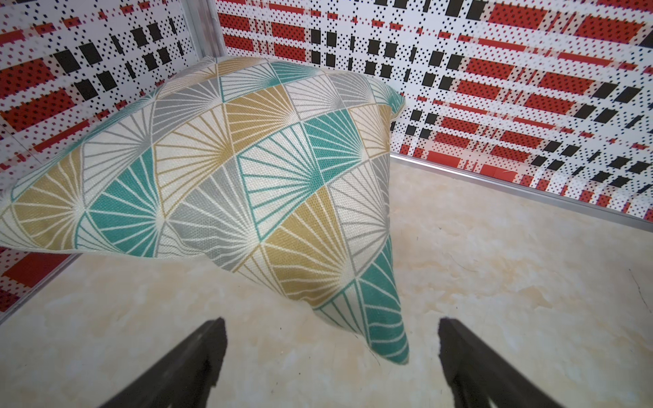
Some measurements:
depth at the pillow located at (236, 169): 19.5 cm
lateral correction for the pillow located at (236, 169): left
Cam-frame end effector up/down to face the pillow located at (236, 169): up
